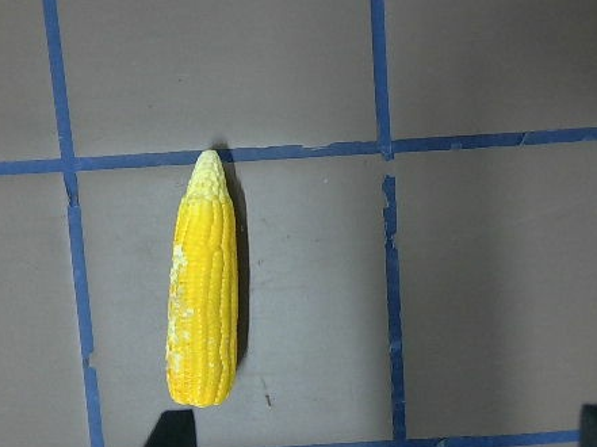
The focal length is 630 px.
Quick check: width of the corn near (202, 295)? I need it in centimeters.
4.7 cm or so.

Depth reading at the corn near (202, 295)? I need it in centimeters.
I'd estimate 44.2 cm.

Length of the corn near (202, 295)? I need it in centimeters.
Somewhere around 18.3 cm.

